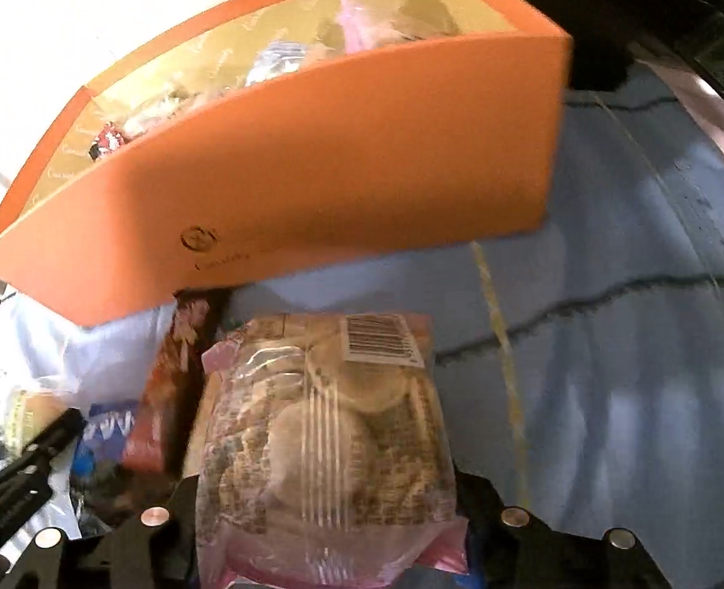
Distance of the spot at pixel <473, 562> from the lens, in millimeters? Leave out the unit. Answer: 67
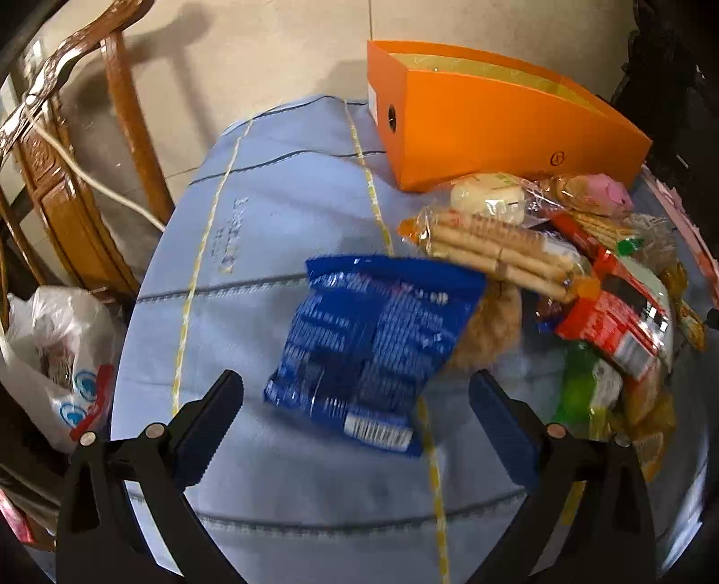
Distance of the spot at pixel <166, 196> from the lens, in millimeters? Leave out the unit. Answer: 298
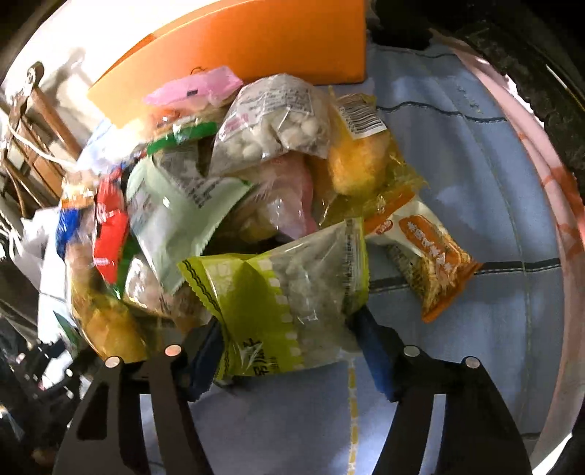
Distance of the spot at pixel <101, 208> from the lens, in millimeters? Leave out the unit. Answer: 114
